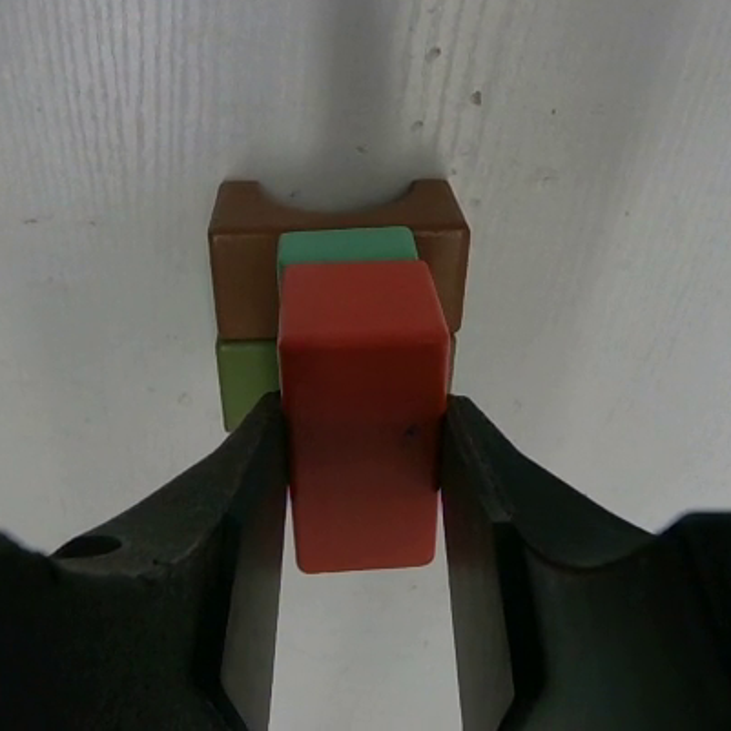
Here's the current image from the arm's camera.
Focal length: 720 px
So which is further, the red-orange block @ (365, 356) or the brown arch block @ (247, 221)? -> brown arch block
